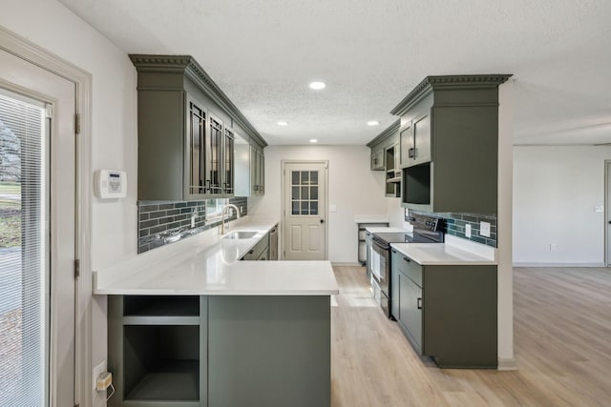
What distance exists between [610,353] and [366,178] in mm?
4088

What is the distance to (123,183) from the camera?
2.01 m

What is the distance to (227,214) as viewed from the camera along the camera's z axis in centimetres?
466

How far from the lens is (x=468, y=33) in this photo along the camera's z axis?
1.84 m

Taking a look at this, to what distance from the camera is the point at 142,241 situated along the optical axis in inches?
89.5

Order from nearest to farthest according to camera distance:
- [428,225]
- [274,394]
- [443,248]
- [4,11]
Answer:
[4,11] < [274,394] < [443,248] < [428,225]

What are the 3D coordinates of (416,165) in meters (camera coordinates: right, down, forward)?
(1.09, -0.37, 3.11)

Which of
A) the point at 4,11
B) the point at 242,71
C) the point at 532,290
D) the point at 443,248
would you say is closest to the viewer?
the point at 4,11

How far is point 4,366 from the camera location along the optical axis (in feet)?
4.38

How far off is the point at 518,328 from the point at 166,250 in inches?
141

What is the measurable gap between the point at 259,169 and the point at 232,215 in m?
0.96

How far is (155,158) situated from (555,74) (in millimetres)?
3085

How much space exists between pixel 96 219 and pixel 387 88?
2.40 m

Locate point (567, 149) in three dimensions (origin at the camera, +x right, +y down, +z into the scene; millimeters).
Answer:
(4975, -1033, 6043)

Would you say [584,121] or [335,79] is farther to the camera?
[584,121]

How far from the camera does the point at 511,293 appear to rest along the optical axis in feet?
8.47

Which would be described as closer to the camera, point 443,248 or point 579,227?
point 443,248

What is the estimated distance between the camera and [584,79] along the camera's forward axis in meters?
2.61

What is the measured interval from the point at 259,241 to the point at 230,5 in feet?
8.41

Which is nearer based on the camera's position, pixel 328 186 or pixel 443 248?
pixel 443 248

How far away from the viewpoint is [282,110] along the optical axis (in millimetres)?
3518

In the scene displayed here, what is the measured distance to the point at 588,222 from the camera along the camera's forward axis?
6.00 m

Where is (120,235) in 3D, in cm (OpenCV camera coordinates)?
(-117, 21, 202)
